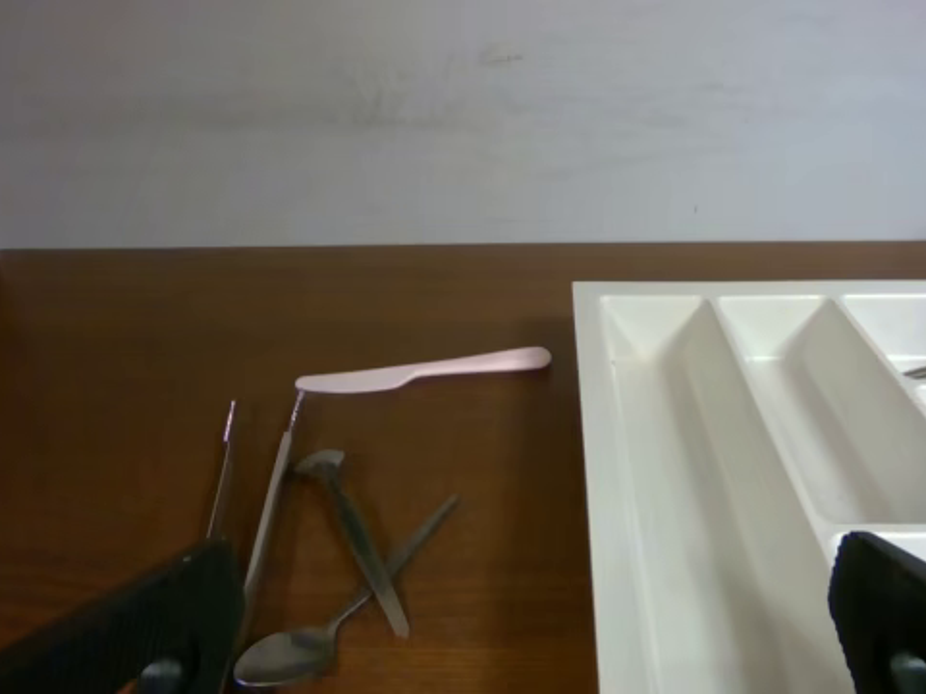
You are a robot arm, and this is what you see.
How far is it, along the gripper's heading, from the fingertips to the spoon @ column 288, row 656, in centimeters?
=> 10.5
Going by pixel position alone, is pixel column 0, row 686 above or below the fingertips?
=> Below
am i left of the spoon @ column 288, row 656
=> No
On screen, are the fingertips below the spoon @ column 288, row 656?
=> No
